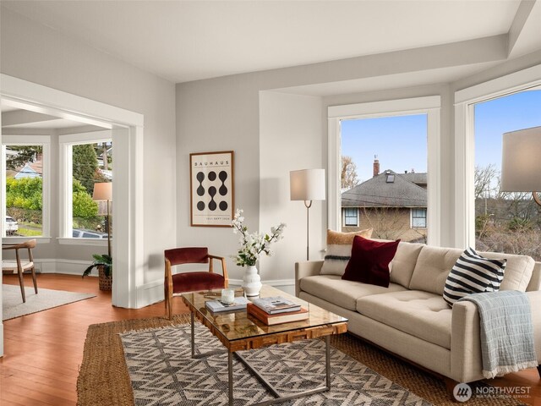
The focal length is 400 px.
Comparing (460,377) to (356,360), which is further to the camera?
(356,360)

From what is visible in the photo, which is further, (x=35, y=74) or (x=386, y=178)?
(x=386, y=178)

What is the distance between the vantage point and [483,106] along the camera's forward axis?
422 cm

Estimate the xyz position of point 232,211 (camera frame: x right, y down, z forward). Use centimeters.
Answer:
(-47, 11, 491)

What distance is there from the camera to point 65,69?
3.69 m

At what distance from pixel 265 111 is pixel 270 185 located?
2.97 ft

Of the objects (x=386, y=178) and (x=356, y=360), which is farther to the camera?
(x=386, y=178)

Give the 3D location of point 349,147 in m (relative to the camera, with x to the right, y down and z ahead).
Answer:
(1.00, -0.70, 4.98)

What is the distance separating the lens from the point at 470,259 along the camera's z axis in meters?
2.85

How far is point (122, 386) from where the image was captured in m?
2.60

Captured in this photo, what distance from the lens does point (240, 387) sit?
2.55 meters

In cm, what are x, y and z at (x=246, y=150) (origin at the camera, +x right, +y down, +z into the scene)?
(-30, -64, 486)

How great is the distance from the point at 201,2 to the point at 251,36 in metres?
0.73

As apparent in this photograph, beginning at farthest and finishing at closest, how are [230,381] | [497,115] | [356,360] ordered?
1. [497,115]
2. [356,360]
3. [230,381]

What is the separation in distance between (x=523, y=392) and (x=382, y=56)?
129 inches

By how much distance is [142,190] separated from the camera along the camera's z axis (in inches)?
182

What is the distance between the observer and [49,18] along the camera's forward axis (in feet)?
11.1

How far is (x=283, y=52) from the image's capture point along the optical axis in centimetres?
418

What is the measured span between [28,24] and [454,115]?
430 cm

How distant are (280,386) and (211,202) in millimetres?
2860

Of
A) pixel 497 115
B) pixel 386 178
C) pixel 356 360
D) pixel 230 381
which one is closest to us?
pixel 230 381

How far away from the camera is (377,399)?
7.84 ft

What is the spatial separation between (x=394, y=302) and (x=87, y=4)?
3351 millimetres
